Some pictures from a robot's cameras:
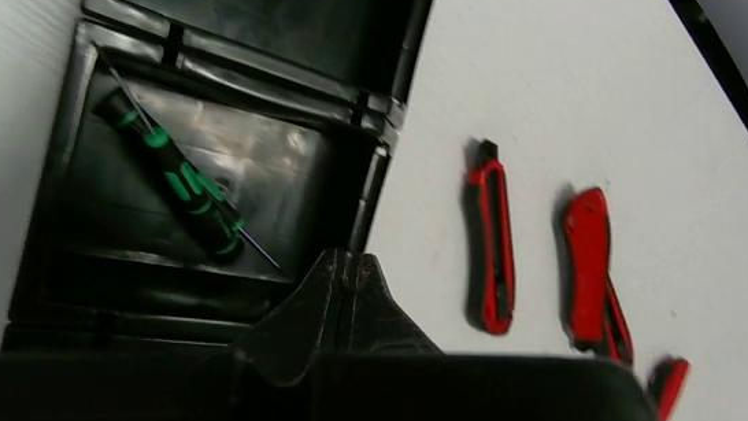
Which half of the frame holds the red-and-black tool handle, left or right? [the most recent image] right
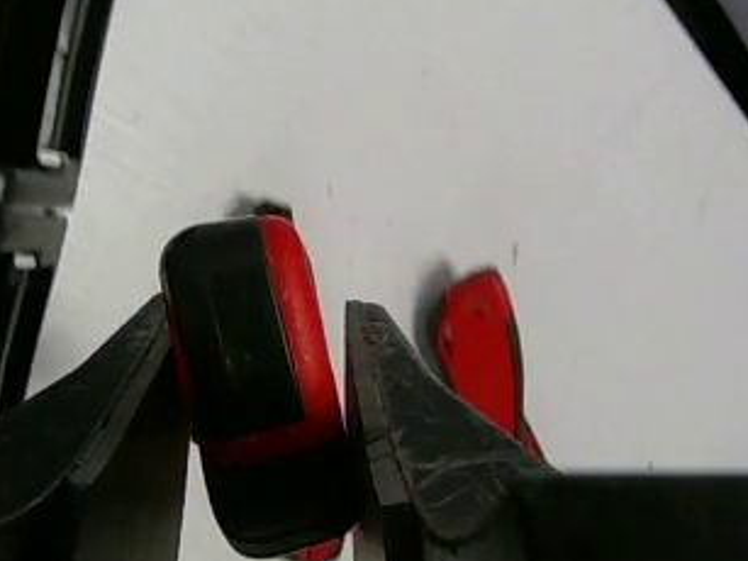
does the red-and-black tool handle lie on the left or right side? left
